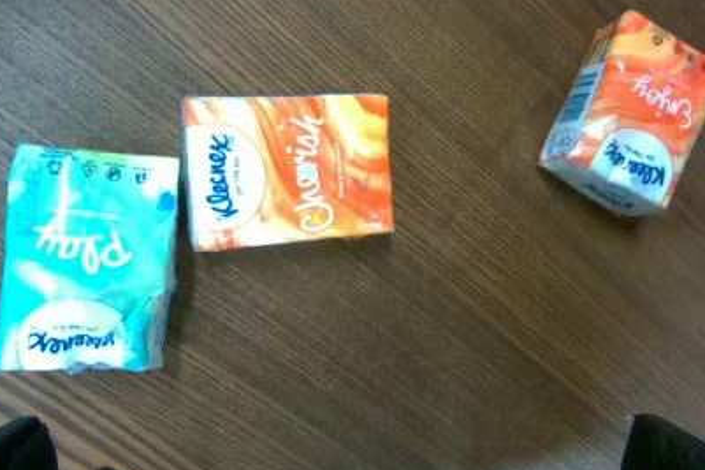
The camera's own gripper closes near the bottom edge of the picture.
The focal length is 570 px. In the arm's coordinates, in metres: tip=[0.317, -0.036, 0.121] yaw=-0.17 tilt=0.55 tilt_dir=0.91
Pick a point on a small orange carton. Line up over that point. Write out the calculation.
Small orange carton: pixel (646, 83)
Spot straight below the gripper: (243, 338)
Gap right in the image ≈ 0.162 m
Gap up in the image ≈ 0.105 m
Image right, in the arm's axes = (cos(yaw), sin(yaw)) = (cos(-0.17), sin(-0.17)) = (0.986, -0.169)
Image up, in the arm's axes = (-sin(yaw), cos(yaw)) = (0.169, 0.986)
Move = gap right × image right + gap up × image up = 0.162 × (0.986, -0.169) + 0.105 × (0.169, 0.986) = (0.177, 0.076) m
Goal = tip + move = (0.317, -0.036) + (0.177, 0.076) = (0.494, 0.040) m
Distance to move = √(0.177² + 0.076²) = 0.193 m
Lined up already (within 0.02 m)? 0.193 ≥ 0.02, so no
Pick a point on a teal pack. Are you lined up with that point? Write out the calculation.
Teal pack: pixel (90, 199)
Spot straight below the gripper: (243, 338)
Gap right in the image ≈ -0.051 m
Gap up in the image ≈ 0.049 m
Image right, in the arm's axes = (cos(yaw), sin(yaw)) = (cos(-0.17), sin(-0.17)) = (0.986, -0.169)
Image up, in the arm's axes = (-sin(yaw), cos(yaw)) = (0.169, 0.986)
Move = gap right × image right + gap up × image up = -0.051 × (0.986, -0.169) + 0.049 × (0.169, 0.986) = (-0.042, 0.057) m
Goal = tip + move = (0.317, -0.036) + (-0.042, 0.057) = (0.275, 0.021) m
Distance to move = √((-0.042)² + 0.057²) = 0.071 m
Lined up (within 0.02 m)? 0.071 ≥ 0.02, so no
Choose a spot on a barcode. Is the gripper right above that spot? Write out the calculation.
Barcode: pixel (588, 80)
Spot straight below the gripper: (243, 338)
Gap right in the image ≈ 0.144 m
Gap up in the image ≈ 0.109 m
Image right, in the arm's axes = (cos(yaw), sin(yaw)) = (cos(-0.17), sin(-0.17)) = (0.986, -0.169)
Image up, in the arm's axes = (-sin(yaw), cos(yaw)) = (0.169, 0.986)
Move = gap right × image right + gap up × image up = 0.144 × (0.986, -0.169) + 0.109 × (0.169, 0.986) = (0.160, 0.083) m
Goal = tip + move = (0.317, -0.036) + (0.160, 0.083) = (0.477, 0.047) m
Distance to move = √(0.160² + 0.083²) = 0.180 m
Lined up (within 0.02 m)? 0.180 ≥ 0.02, so no
